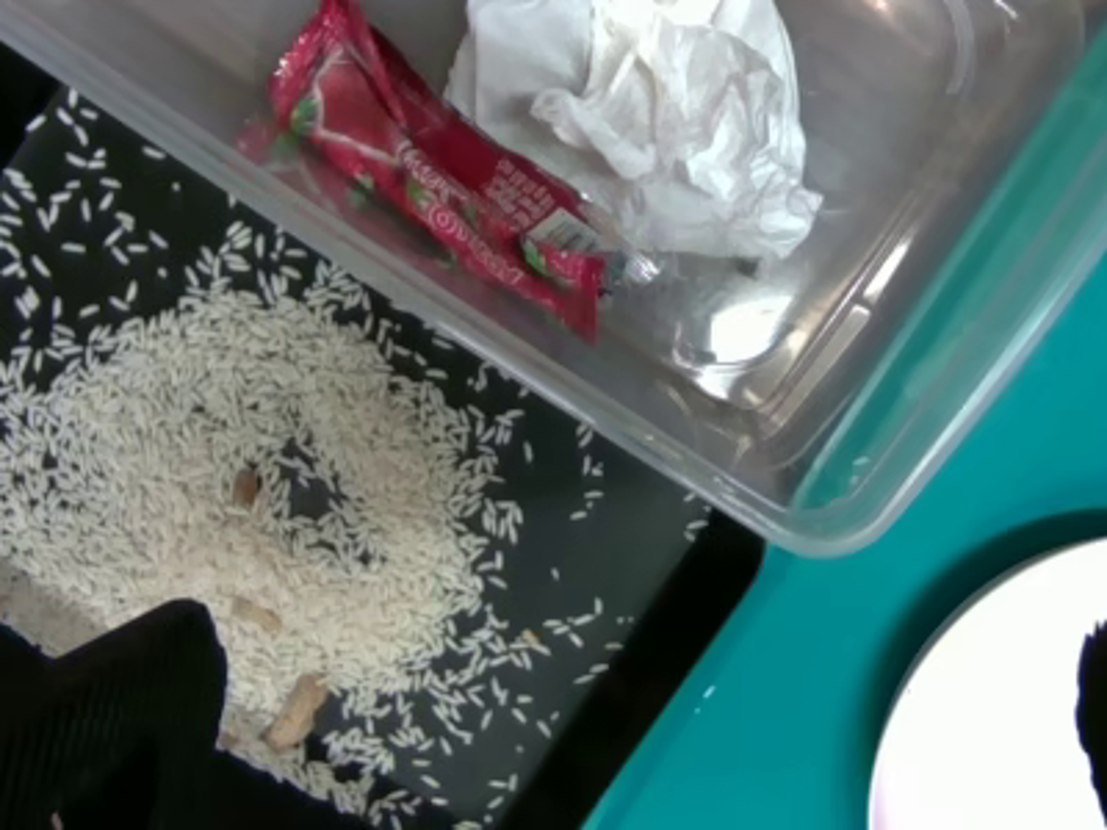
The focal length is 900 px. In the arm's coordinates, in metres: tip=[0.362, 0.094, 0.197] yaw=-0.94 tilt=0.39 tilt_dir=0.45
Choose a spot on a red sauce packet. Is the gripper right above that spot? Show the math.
Red sauce packet: pixel (355, 100)
Spot straight below the gripper: (616, 454)
Error right in the picture ≈ -0.072 m
Error up in the picture ≈ 0.087 m
Picture right, in the arm's axes = (cos(yaw), sin(yaw)) = (cos(-0.94), sin(-0.94)) = (0.590, -0.808)
Picture up, in the arm's axes = (-sin(yaw), cos(yaw)) = (0.808, 0.590)
Move = error right × picture right + error up × picture up = -0.072 × (0.590, -0.808) + 0.087 × (0.808, 0.590) = (0.028, 0.110) m
Goal = tip + move = (0.362, 0.094) + (0.028, 0.110) = (0.390, 0.204) m
Distance to move = √(0.028² + 0.110²) = 0.114 m
Lined up (within 0.02 m)? 0.114 ≥ 0.02, so no
